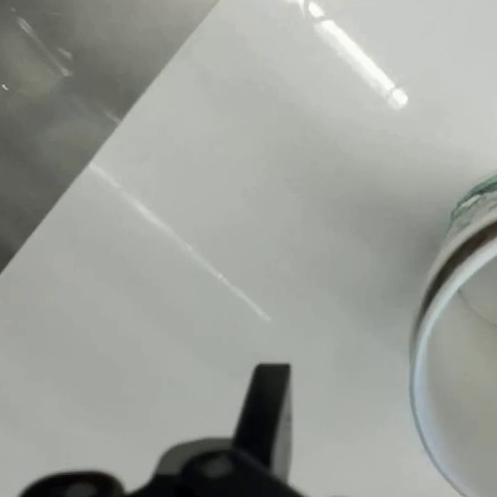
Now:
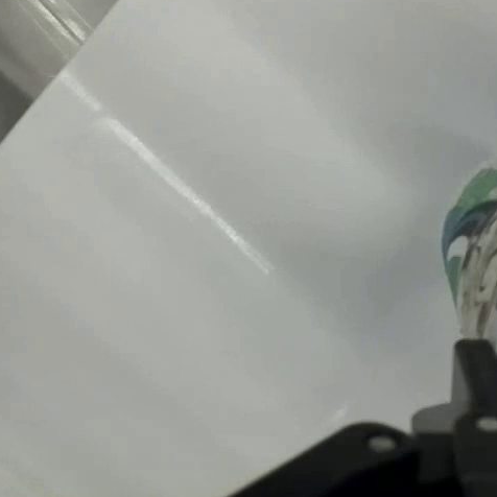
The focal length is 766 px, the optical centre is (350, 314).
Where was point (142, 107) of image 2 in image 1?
[27, 353]
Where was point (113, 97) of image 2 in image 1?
[3, 346]
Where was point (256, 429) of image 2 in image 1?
out of view
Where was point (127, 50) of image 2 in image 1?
[11, 312]
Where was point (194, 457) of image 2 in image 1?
out of view
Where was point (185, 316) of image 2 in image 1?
out of view
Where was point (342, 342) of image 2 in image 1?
out of view
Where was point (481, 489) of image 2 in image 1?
on the gripper
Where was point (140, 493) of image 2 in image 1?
out of view
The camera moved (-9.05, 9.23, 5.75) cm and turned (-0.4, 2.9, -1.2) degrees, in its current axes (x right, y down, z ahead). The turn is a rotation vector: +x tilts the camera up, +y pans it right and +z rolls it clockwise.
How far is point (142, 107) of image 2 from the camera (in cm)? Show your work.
Match in image 1: (27, 353)
Lens distortion: small
Corrected for the turn = (27, 353) rotated by (0.4, -2.9, 1.2) degrees = (-20, 341)
Shift in y = 341 - 107 = 234 px
Pixels from centre = 341 - 314 = 27 px
Depth = (focal length * move down - pixels from centre * move ahead) / shift = (766 * 9.23 - 27 * 5.75) / 234 = (7070.18 - 155.25) / 234 = 6914.93 / 234 = 29.6 cm
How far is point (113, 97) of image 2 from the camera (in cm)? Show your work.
Match in image 1: (3, 346)
Lens distortion: small
Corrected for the turn = (3, 346) rotated by (0.4, -2.9, 1.2) degrees = (-45, 334)
Shift in y = 334 - 97 = 237 px
Pixels from centre = 334 - 314 = 20 px
Depth = (focal length * move down - pixels from centre * move ahead) / shift = (766 * 9.23 - 20 * 5.75) / 237 = (7070.18 - 115) / 237 = 6955.18 / 237 = 29.3 cm
